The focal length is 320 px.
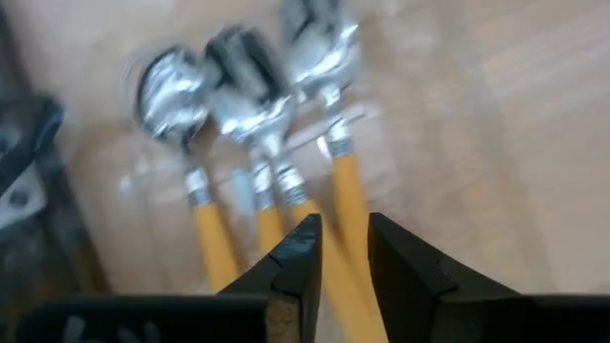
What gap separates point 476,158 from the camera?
0.181 meters

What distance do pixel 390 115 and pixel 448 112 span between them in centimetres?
3.4

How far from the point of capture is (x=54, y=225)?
0.525 feet

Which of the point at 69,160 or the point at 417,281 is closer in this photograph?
the point at 417,281

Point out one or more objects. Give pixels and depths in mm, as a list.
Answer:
- orange-handled spoons (255, 109): 183 mm

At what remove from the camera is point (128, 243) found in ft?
0.621

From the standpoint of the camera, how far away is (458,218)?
18.0 cm

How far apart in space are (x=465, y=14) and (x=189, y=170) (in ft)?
0.614

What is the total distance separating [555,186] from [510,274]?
0.183 feet

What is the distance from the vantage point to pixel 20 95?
179mm

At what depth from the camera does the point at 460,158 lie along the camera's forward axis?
0.181 metres

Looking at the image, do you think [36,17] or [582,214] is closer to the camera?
[582,214]

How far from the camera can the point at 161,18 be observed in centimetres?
19.7

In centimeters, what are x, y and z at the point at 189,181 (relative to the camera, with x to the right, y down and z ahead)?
(-6.7, 0.6, 18.8)

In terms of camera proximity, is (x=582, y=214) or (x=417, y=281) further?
(x=582, y=214)

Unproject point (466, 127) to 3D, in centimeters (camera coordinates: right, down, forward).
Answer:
(9.3, -2.5, 18.2)

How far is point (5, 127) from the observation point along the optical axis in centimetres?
16.7

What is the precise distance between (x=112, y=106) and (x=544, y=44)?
0.850 ft
